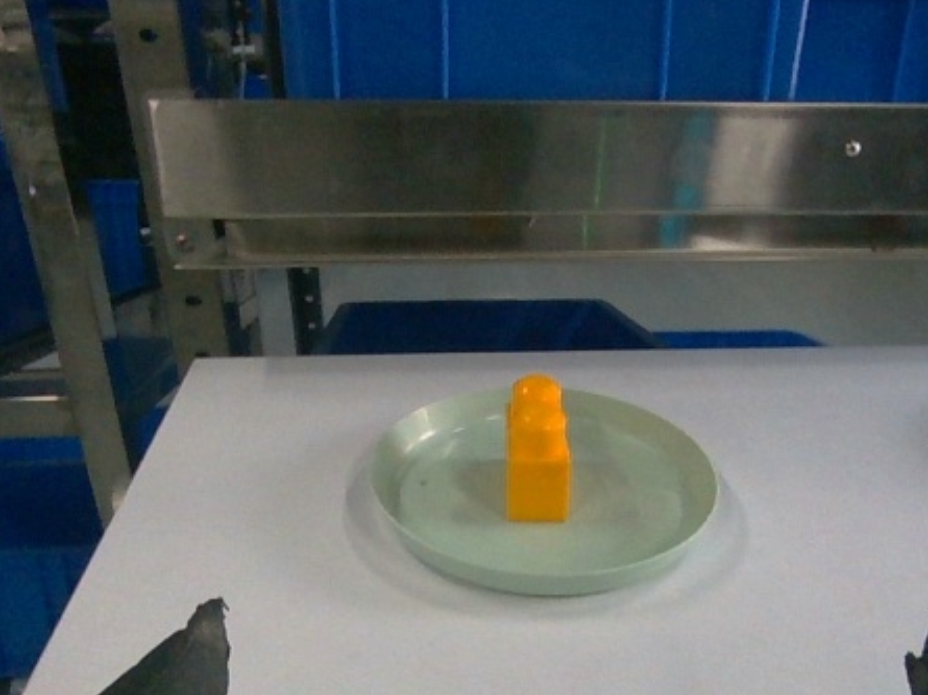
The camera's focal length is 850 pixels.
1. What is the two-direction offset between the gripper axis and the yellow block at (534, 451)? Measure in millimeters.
Right by 14mm / down by 123mm.
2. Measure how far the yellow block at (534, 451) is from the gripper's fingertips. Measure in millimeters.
About 296mm.
